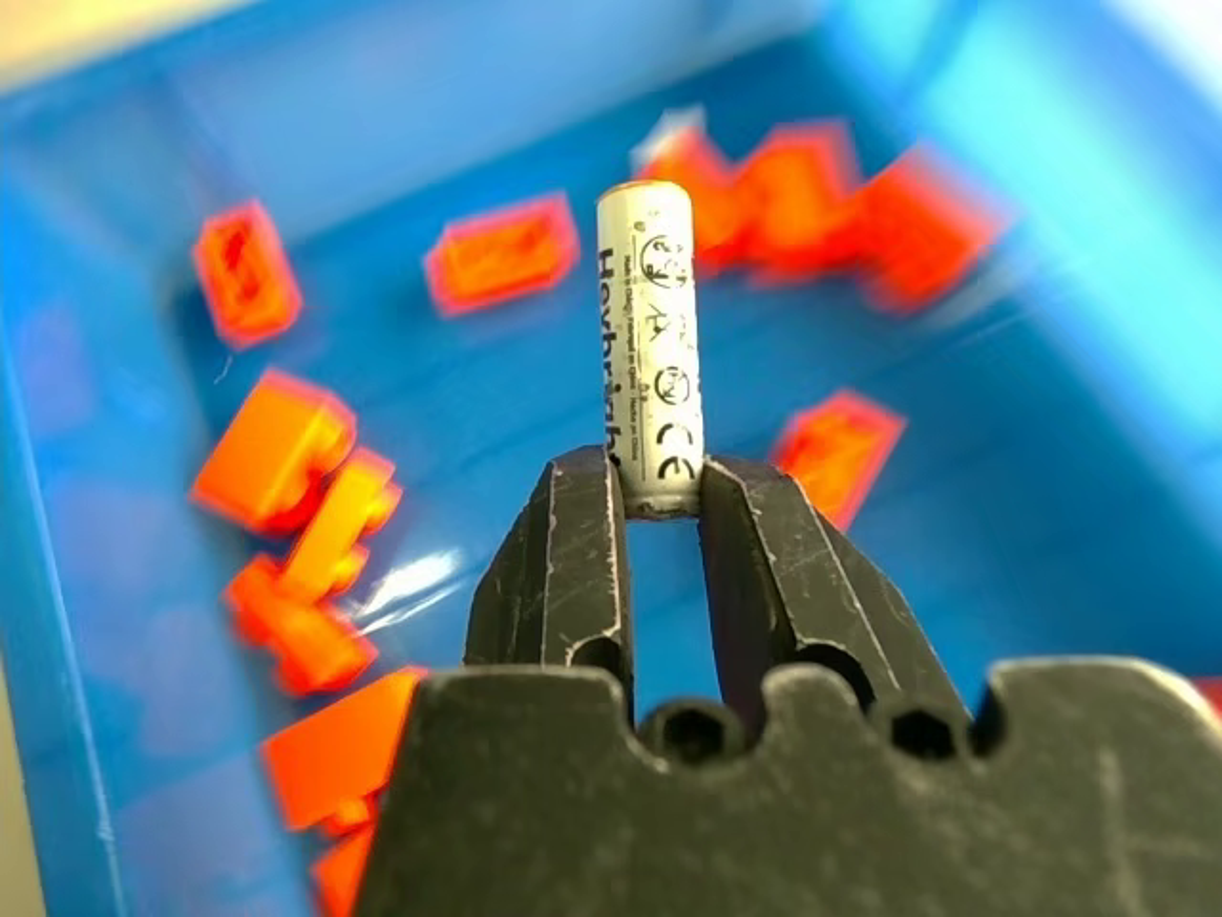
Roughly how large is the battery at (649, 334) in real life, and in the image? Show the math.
Real size ~ 4.8 cm
Opposite edges: (642, 181), (659, 519)
Size in pixels = sqrt((659 - 642)**2 + (519 - 181)**2) = 338 px
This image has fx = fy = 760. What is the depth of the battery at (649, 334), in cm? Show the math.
Depth = focal length * real size / size in pixels = 760 * 4.8 / 338 = 10.8 cm
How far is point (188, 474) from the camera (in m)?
0.187
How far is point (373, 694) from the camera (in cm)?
16.3
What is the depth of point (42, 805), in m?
0.133
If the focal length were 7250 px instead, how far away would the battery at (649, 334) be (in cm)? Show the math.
Depth = focal length * real size / size in pixels = 7250 * 4.8 / 338 = 103.0 cm
